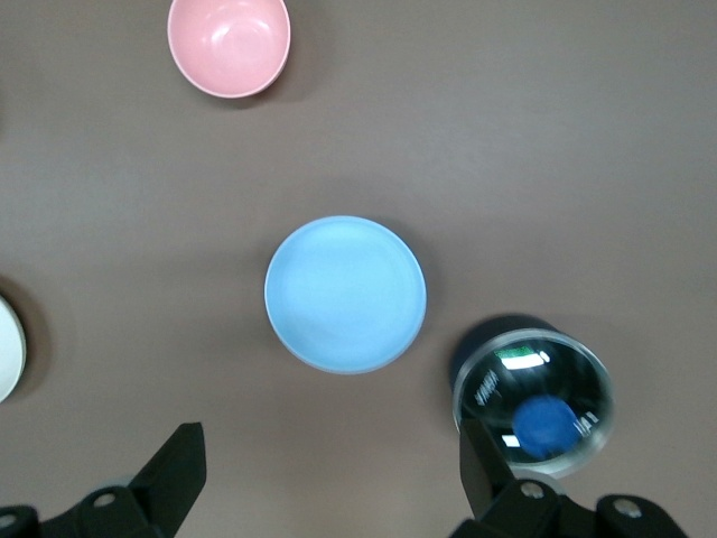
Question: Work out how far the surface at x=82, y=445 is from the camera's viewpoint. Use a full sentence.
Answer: The estimated depth of the surface at x=82, y=445 from the camera is 62.8 centimetres.

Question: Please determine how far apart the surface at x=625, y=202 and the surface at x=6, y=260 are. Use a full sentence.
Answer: A straight line from the surface at x=625, y=202 to the surface at x=6, y=260 would be 80.2 centimetres long.

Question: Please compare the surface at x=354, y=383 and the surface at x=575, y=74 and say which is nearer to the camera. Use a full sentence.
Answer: Of the surface at x=354, y=383 and the surface at x=575, y=74, nearest the camera position is the surface at x=575, y=74.

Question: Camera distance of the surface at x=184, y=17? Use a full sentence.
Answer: The distance from the camera to the surface at x=184, y=17 is 48.4 centimetres.

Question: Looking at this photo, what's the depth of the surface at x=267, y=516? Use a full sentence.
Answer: From the lens, the surface at x=267, y=516 is about 62.1 centimetres away.

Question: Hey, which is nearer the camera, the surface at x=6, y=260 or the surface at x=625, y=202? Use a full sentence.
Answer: In the depth comparison of the surface at x=6, y=260 and the surface at x=625, y=202, the closer one is the surface at x=625, y=202.

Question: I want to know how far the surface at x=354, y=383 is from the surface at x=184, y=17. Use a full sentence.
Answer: In the real scene, the surface at x=354, y=383 and the surface at x=184, y=17 are separated by 48.4 centimetres, point to point.

